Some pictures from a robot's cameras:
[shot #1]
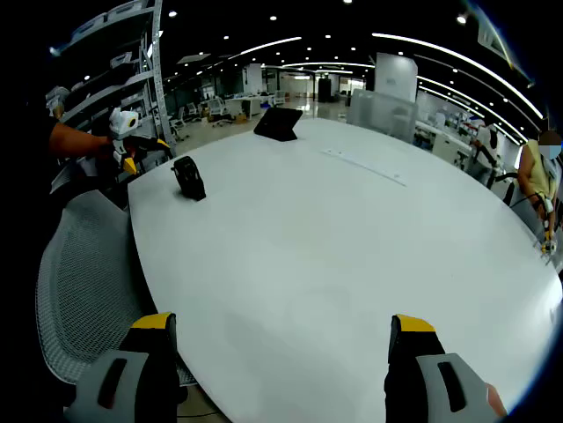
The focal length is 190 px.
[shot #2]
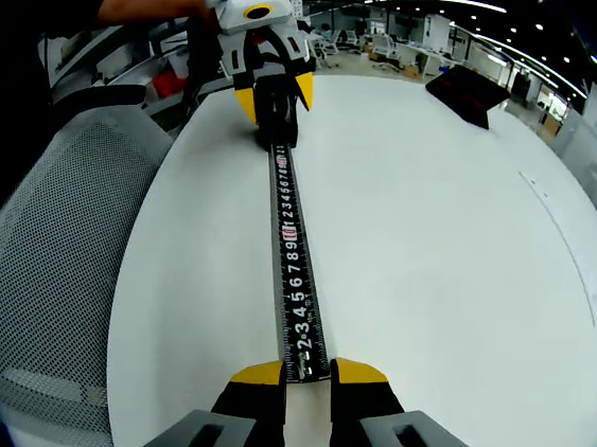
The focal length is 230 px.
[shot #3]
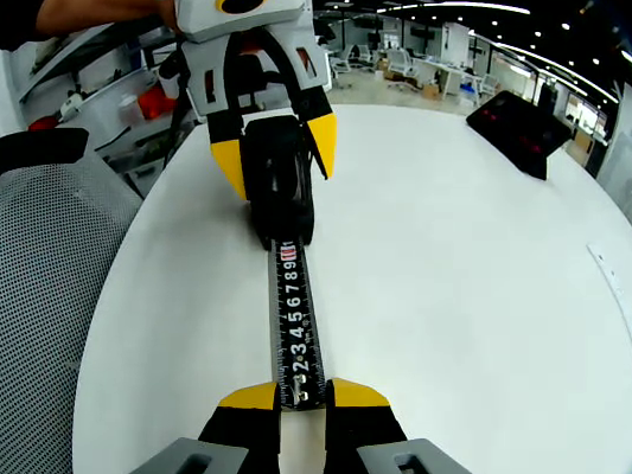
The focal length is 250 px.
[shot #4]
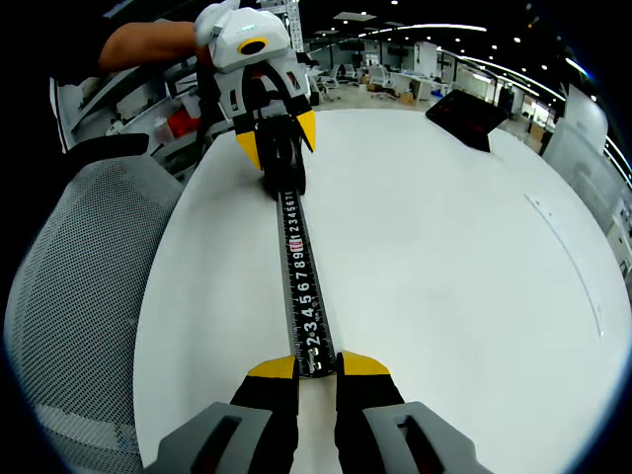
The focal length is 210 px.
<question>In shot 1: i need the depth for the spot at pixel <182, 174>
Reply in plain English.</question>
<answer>I'd estimate 36.9cm.</answer>
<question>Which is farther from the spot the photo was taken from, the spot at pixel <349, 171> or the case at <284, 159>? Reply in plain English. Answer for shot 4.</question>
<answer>My answer is the spot at pixel <349, 171>.</answer>
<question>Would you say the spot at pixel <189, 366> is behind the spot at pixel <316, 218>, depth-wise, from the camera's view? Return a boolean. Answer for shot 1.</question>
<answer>False</answer>
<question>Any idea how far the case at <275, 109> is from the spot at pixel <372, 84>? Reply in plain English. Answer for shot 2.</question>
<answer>Roughly 34.8cm.</answer>
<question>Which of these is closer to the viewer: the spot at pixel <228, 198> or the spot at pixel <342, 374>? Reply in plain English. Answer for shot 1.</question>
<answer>Looks like the spot at pixel <342, 374>.</answer>
